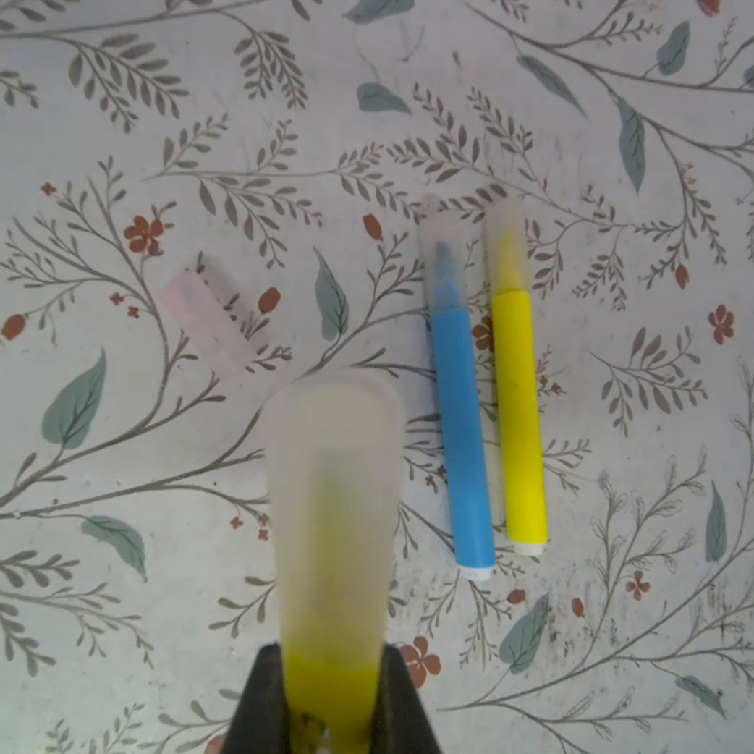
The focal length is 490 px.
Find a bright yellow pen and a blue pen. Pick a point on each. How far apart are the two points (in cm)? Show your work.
Bright yellow pen: at (506, 260), depth ≈ 19.5 cm
Blue pen: at (454, 353), depth ≈ 18.7 cm
Difference across the image ≈ 4.3 cm
Depth difference = 19.5 − 18.7 = 0.8 cm
Distance = √(difference across the image² + depth difference²) = √(4.3² + 0.8²) = 4.4 cm
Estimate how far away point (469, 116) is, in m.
0.204
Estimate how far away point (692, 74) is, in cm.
23.5
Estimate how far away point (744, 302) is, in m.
0.240
